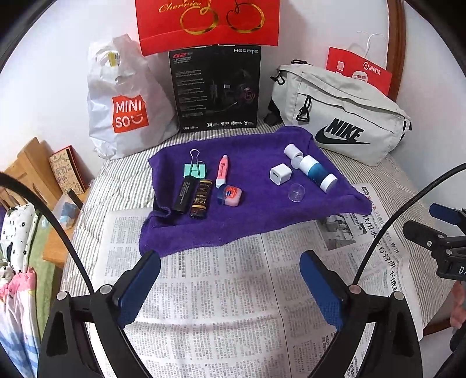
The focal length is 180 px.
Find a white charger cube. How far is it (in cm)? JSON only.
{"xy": [280, 174], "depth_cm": 29.9}
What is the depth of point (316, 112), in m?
0.34
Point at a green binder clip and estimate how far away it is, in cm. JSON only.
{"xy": [196, 169], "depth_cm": 32.8}
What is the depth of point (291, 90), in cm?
34.5
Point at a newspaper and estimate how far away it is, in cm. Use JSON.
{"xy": [221, 291], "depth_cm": 20.8}
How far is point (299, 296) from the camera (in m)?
0.20
